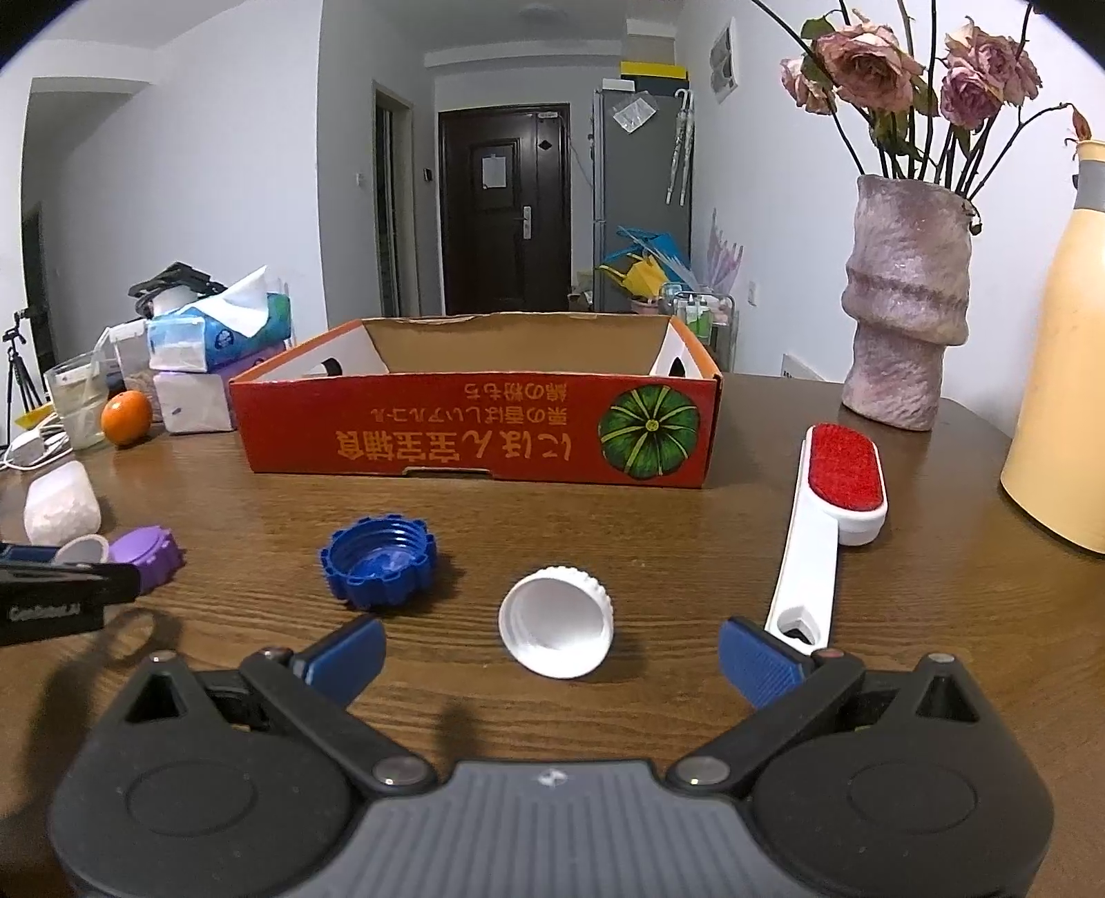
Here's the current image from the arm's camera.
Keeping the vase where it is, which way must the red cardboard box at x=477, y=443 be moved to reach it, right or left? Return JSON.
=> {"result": "right"}
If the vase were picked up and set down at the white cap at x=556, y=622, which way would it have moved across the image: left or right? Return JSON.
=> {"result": "left"}
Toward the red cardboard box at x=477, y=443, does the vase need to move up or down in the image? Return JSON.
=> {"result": "down"}
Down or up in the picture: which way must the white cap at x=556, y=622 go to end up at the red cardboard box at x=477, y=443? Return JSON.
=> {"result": "up"}
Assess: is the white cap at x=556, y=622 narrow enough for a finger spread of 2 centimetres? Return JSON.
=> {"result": false}
